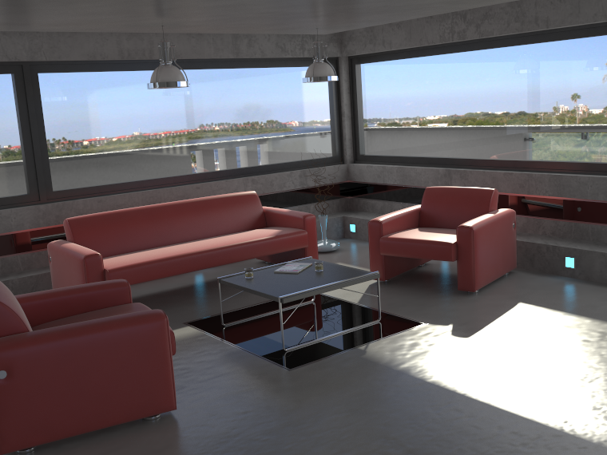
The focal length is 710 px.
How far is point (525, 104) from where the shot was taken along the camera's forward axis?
25.4 feet

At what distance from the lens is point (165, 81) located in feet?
21.2

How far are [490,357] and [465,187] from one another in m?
2.74

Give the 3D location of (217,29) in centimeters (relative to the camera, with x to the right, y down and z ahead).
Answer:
(-86, -198, 710)

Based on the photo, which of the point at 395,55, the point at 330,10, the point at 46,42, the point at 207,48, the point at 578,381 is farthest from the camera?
the point at 395,55

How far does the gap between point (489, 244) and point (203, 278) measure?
125 inches

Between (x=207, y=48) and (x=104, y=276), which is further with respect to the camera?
(x=207, y=48)

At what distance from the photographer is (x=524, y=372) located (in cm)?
472

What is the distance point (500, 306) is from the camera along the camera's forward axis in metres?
6.18

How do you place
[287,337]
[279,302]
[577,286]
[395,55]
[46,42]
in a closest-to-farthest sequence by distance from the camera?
[279,302] < [287,337] < [577,286] < [46,42] < [395,55]

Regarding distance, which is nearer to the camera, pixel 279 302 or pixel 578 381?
pixel 578 381

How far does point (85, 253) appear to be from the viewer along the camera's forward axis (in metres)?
6.35

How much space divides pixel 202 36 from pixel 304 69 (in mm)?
1670

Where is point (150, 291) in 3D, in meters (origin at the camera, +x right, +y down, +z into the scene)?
(-1.61, 0.68, 7.53)

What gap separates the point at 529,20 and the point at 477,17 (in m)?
0.71

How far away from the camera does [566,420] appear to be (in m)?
4.00

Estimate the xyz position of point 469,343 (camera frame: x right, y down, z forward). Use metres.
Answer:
(1.26, 0.88, 5.33)

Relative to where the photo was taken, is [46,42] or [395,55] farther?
[395,55]

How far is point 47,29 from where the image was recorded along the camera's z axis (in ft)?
20.9

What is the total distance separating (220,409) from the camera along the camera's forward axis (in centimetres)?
448

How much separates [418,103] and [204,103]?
2717mm

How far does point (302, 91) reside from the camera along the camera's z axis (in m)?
9.65

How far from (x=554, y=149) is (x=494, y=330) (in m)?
2.82
